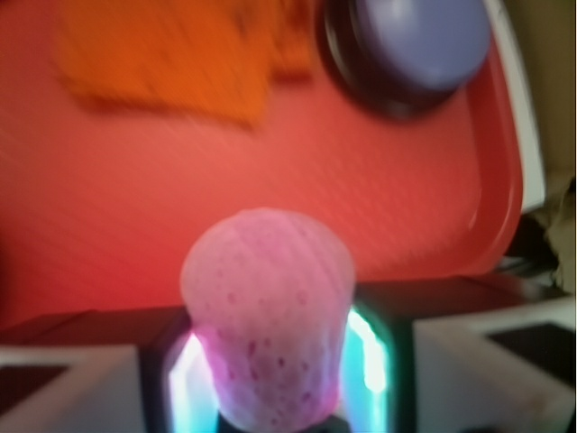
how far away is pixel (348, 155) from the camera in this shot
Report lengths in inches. Approx. 6.0 in.
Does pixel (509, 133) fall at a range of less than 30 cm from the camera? Yes.
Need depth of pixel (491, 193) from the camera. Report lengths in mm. Approx. 168 mm.
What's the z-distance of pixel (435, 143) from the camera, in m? Approx. 0.163 m.
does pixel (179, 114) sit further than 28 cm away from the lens No.
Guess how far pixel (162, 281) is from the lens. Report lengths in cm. Approx. 13.9 cm.
